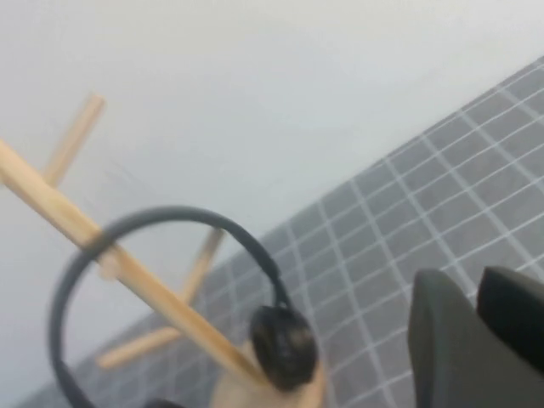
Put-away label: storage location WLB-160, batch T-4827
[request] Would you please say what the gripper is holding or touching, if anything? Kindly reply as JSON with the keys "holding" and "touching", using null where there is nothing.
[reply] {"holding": null, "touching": null}
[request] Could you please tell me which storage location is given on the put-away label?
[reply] WLB-160
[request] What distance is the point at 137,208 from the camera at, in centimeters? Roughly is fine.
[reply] Somewhere near 64 cm.
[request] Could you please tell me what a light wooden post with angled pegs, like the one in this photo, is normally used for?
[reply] Hanging mugs or cups
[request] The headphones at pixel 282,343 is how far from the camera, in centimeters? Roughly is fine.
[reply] Somewhere near 40 cm.
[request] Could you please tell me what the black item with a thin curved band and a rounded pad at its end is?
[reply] Headphones
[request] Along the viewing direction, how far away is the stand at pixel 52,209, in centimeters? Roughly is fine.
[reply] It's roughly 32 cm from the lens.
